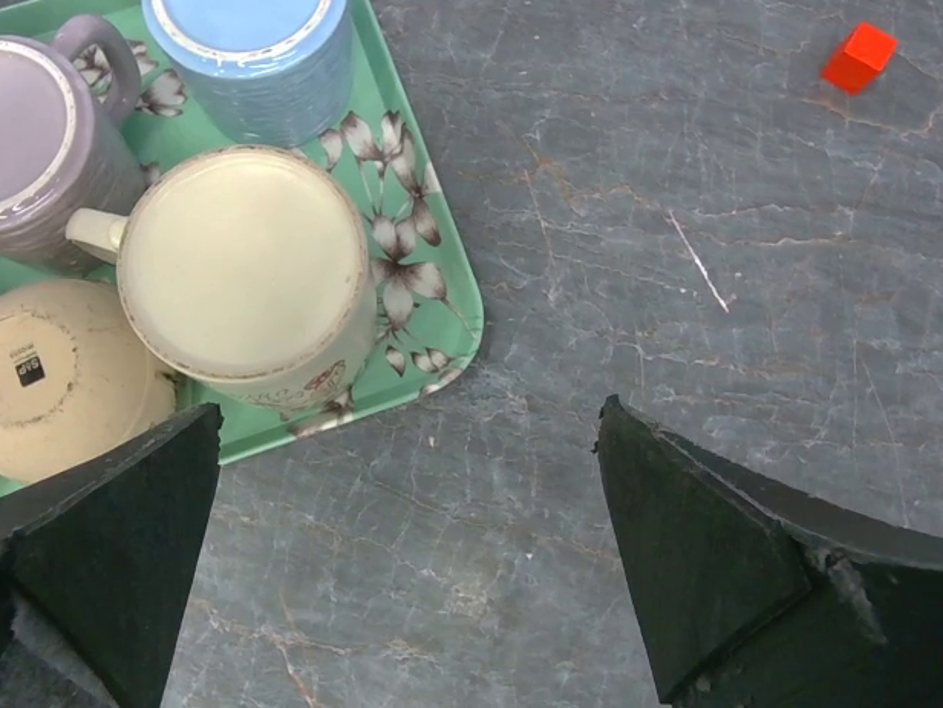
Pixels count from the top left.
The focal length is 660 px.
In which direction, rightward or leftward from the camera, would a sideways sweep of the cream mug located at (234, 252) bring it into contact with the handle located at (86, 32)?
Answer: leftward
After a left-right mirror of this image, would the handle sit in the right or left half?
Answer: right
